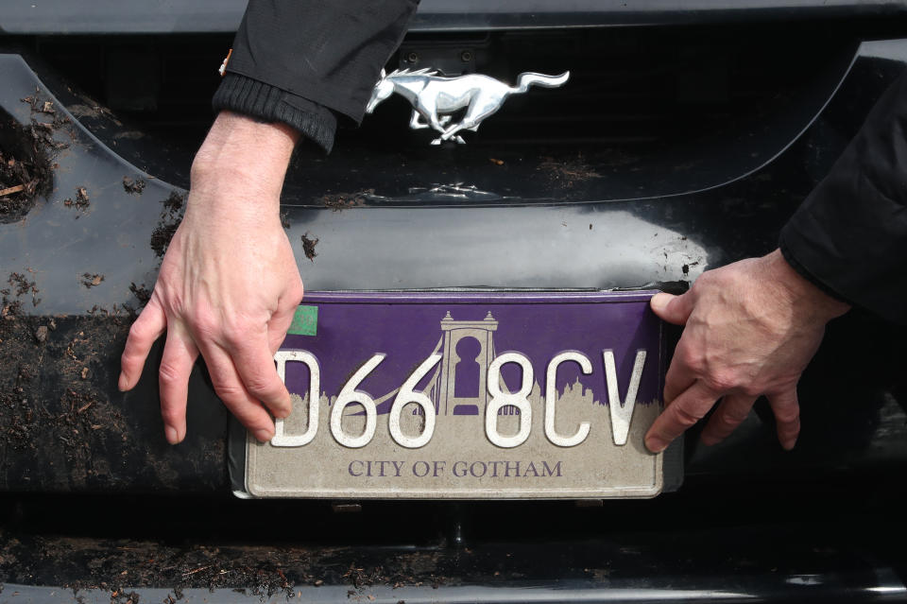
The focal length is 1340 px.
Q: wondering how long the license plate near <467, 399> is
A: 29.9 cm.
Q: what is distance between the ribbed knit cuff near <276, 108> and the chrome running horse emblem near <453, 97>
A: 14.4 cm.
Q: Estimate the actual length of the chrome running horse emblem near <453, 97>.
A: 15.0 cm.
